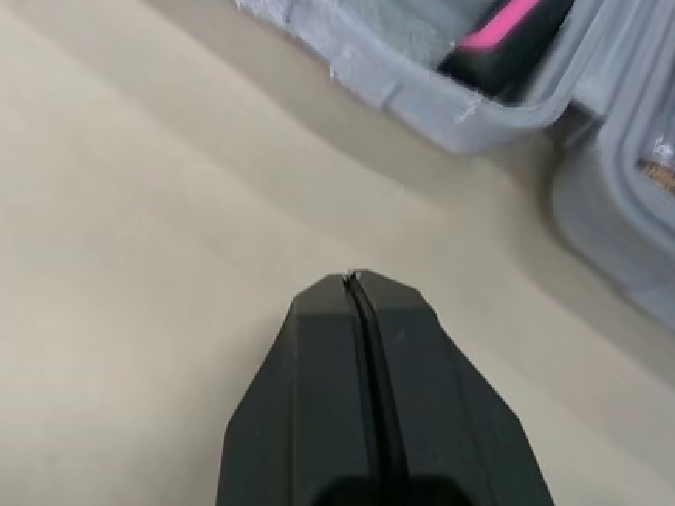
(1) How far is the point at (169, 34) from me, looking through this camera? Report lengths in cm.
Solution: approximately 12 cm
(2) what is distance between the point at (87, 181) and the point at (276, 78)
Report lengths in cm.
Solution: approximately 4 cm
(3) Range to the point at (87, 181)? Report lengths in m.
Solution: approximately 0.10 m
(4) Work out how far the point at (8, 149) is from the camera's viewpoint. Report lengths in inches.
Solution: approximately 4 in
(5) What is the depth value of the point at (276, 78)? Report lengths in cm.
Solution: approximately 12 cm
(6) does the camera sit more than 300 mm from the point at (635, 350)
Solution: no
